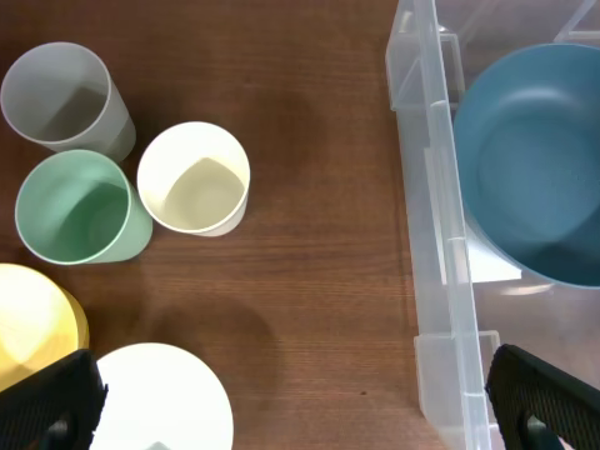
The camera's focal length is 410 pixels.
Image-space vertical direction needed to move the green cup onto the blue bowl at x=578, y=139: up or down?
up
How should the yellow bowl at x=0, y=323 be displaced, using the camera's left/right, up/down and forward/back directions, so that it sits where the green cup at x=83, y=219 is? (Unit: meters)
right by 0.064, up by 0.085, forward by 0.007
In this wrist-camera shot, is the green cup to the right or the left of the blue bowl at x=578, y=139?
left
